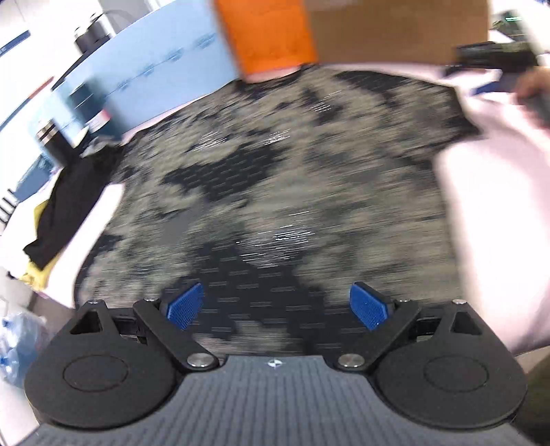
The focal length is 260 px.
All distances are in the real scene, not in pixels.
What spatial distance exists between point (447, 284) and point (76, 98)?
841 millimetres

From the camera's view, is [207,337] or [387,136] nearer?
[207,337]

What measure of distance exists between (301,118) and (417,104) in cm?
19.2

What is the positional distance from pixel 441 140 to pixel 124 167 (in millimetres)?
580

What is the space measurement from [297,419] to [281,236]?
0.702 feet

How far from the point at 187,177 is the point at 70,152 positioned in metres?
0.45

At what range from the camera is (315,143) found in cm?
32.9

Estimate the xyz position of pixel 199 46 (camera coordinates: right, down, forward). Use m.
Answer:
(-0.183, -0.436, 0.480)

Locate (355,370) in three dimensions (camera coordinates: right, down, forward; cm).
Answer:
(2.1, 3.8, 5.9)

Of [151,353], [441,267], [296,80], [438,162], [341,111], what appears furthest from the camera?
[296,80]

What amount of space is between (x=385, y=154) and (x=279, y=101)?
241 millimetres

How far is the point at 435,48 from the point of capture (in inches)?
14.02

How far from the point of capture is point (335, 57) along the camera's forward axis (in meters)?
0.48

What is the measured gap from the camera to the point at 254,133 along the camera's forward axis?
15.19 inches

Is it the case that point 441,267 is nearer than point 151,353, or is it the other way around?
point 151,353

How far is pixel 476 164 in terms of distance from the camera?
0.23 meters

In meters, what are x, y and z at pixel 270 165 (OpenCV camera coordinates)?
(-0.009, -0.083, 0.328)

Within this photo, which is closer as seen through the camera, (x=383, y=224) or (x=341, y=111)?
(x=383, y=224)

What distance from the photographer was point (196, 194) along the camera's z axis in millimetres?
339

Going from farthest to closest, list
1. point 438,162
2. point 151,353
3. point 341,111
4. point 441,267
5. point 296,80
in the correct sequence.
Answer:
point 296,80, point 341,111, point 438,162, point 441,267, point 151,353

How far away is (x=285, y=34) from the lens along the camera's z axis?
470 mm

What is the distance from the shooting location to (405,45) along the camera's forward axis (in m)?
0.38

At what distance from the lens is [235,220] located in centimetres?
28.6
